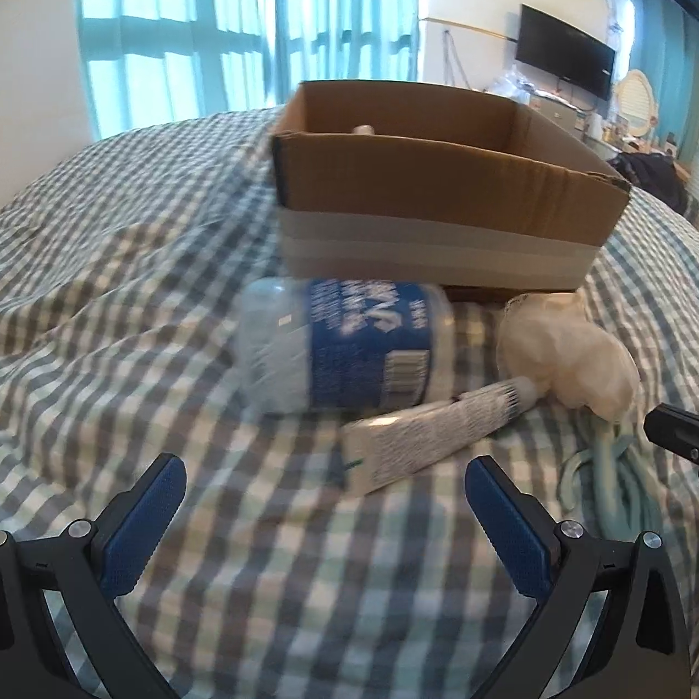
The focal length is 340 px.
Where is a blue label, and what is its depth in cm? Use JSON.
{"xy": [369, 330], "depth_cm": 13.1}
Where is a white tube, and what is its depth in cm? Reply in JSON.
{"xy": [391, 446], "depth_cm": 12.8}
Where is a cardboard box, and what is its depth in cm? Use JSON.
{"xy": [464, 188], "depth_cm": 14.1}
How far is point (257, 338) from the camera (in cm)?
13.3
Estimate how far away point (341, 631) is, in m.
0.09
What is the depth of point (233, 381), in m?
0.17
